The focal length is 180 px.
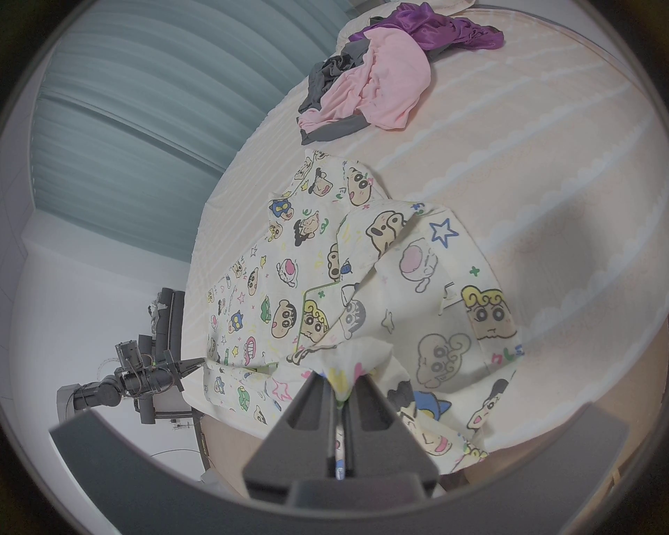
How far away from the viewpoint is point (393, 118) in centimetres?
19.5

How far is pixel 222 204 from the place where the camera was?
30.38 inches

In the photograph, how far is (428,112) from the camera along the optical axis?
7.19 inches

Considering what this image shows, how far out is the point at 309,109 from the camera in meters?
0.312

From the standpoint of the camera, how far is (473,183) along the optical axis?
136 mm

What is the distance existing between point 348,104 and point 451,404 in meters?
0.418

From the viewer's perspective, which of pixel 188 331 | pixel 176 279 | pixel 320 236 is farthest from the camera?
pixel 176 279

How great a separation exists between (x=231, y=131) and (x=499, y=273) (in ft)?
5.544

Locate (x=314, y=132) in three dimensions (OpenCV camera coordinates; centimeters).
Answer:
(-4.1, -28.1, 32.4)

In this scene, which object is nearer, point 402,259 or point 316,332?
point 402,259

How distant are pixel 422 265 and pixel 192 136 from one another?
1.763 m

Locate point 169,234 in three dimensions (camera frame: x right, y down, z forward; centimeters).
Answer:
(-189.3, -38.2, 161.6)

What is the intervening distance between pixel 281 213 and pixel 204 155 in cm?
153.7

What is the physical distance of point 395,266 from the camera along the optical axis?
6.25 inches

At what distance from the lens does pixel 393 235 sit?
6.04 inches

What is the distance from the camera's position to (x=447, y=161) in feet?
0.515

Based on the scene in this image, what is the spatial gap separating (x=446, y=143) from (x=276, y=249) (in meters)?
0.289

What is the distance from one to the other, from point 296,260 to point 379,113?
0.246m

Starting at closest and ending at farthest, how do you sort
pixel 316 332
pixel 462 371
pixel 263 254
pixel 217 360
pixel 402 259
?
pixel 462 371 → pixel 402 259 → pixel 316 332 → pixel 263 254 → pixel 217 360

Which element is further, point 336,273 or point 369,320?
point 336,273

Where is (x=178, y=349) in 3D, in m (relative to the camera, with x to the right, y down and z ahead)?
(-1.841, 0.966, 1.602)

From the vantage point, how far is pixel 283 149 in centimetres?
44.6

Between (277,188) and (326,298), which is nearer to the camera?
(326,298)
